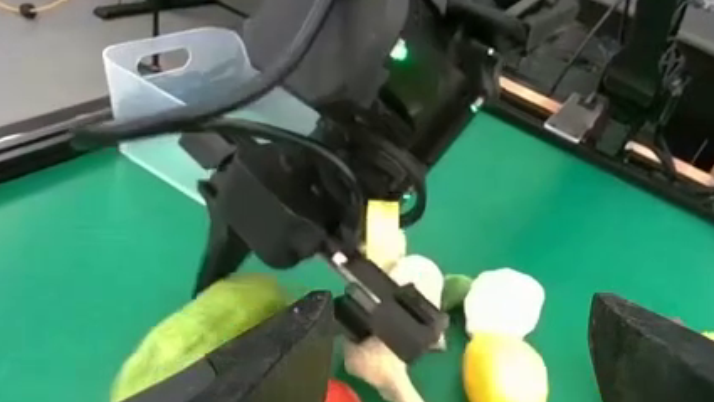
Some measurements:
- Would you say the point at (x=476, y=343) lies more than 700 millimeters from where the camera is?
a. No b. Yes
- a
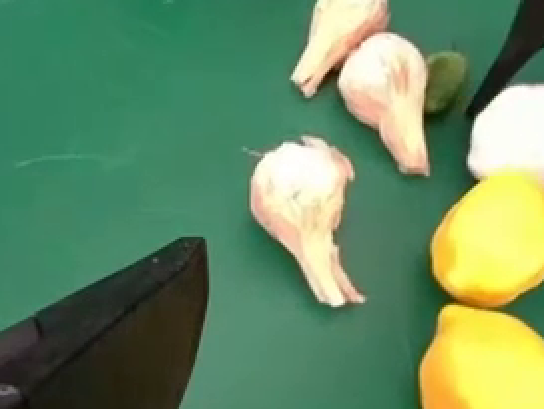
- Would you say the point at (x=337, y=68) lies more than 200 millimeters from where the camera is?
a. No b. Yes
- b
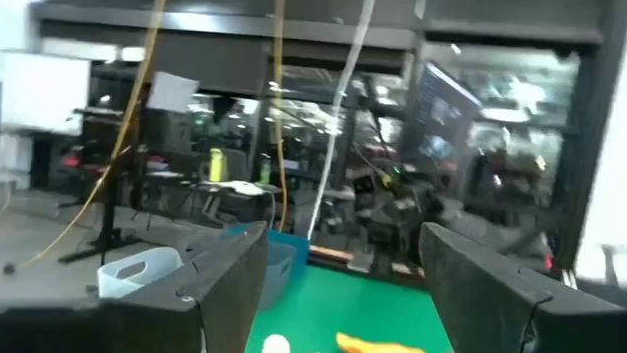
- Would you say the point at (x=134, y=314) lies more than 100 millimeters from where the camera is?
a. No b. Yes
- a
